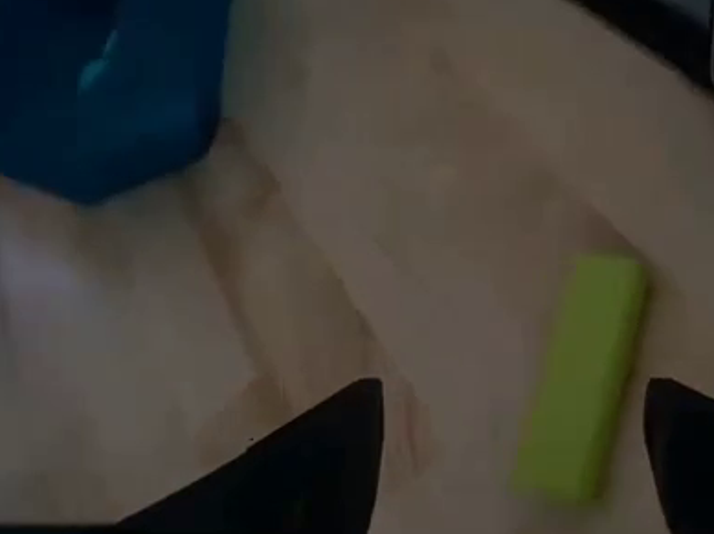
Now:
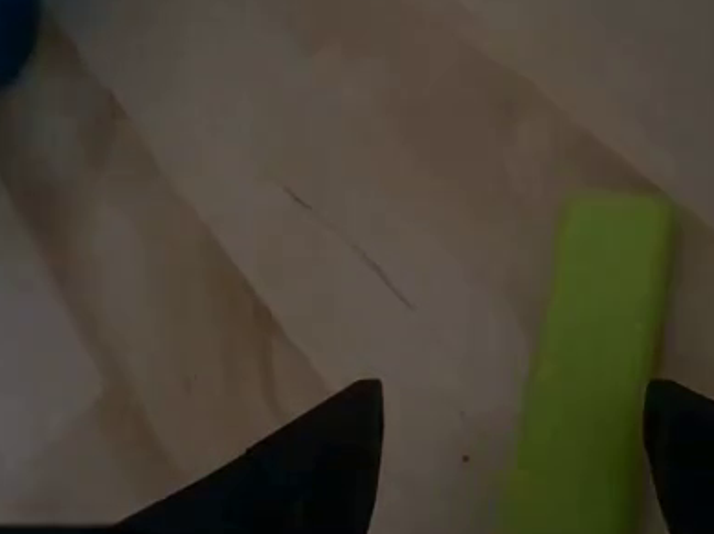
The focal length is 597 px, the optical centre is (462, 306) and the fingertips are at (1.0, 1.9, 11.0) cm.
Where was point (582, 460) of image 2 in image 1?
[569, 433]
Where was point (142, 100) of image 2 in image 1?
[294, 179]
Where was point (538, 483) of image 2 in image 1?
[540, 445]
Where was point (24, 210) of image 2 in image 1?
[208, 251]
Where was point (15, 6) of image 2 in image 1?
[206, 107]
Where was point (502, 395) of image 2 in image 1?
[520, 390]
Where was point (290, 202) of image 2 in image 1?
[391, 258]
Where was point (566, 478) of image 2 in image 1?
[558, 443]
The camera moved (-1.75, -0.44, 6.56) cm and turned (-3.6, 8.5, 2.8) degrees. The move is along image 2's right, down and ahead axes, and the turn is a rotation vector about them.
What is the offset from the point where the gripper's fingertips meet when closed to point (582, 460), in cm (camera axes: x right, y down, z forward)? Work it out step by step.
Match in image 1: (569, 433)
Lens distortion: small
With the camera's turn undone = (569, 433) rotated by (3.6, -8.5, -2.8) degrees = (484, 389)
Parallax in x = 484 - 582 = -98 px
Pixels from centre = 484 - 462 = 22 px
Depth = (focal length * move right - pixels from centre * move ahead) / parallax = (597 * (-1.75) - 22 * 6.56) / (-98) = (-1044.75 - 144.32) / (-98) = -1189.07 / (-98) = 12.1 cm
Right of the camera = (x - centre x) * depth / focal length = (582 - 462) * 12.1 / 597 = 2.4 cm
Down from the camera = (y - centre y) * depth / focal length = (460 - 306) * 12.1 / 597 = 3.1 cm
From the fingertips = (right, down, depth) - fingertips = (2.4, 3.1, 12.1) - (1.0, 1.9, 11.0) = (1.4, 1.2, 1.1) cm
Between the fingers? maybe
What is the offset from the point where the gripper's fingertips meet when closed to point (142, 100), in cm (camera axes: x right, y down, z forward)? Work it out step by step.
Match in image 1: (294, 179)
Lens distortion: small
With the camera's turn undone = (294, 179) rotated by (3.6, -8.5, -2.8) degrees = (182, 142)
Parallax in y = 142 - 100 = 42 px
Pixels from centre = 142 - 306 = -164 px
Depth = (focal length * move down - pixels from centre * move ahead) / parallax = (597 * (-0.44) - (-164) * 6.56) / 42 = (-262.68 - (-1075.84)) / 42 = 813.16 / 42 = 19.4 cm
Right of the camera: about -10.5 cm
Down from the camera: about -6.8 cm
From the fingertips = (right, down, depth) - fingertips = (-10.5, -6.8, 19.4) - (1.0, 1.9, 11.0) = (-11.5, -8.7, 8.4) cm
Between the fingers? no
